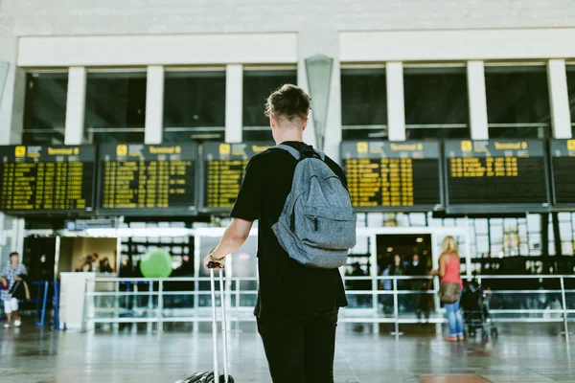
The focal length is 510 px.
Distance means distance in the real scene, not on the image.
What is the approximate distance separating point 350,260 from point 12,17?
9.17m

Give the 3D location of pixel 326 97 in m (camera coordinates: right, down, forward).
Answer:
(0.73, -1.77, 9.62)

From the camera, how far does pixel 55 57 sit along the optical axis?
11.1m

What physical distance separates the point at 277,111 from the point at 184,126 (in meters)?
9.48

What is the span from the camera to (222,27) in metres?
11.0

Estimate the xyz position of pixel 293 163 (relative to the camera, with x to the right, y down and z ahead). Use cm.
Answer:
(2, -10, 186)

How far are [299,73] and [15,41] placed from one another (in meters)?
6.25

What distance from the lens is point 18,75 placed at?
441 inches

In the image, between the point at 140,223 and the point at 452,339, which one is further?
the point at 140,223

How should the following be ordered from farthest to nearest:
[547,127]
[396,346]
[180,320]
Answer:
[547,127]
[180,320]
[396,346]

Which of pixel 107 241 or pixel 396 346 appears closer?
pixel 396 346

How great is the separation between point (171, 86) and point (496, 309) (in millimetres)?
8047

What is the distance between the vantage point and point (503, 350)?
6.49m

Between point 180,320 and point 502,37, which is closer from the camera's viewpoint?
point 180,320

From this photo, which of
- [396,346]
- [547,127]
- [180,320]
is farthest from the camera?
[547,127]

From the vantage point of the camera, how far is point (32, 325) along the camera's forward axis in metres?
10.3

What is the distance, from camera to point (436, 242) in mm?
11102

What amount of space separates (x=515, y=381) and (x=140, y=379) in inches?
131

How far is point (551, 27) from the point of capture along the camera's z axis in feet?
35.7

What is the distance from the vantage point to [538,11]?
1093cm

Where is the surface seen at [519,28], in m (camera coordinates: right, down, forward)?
(4.94, -3.47, 10.89)

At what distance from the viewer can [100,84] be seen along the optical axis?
11422 millimetres

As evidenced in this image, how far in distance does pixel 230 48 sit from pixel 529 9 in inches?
254
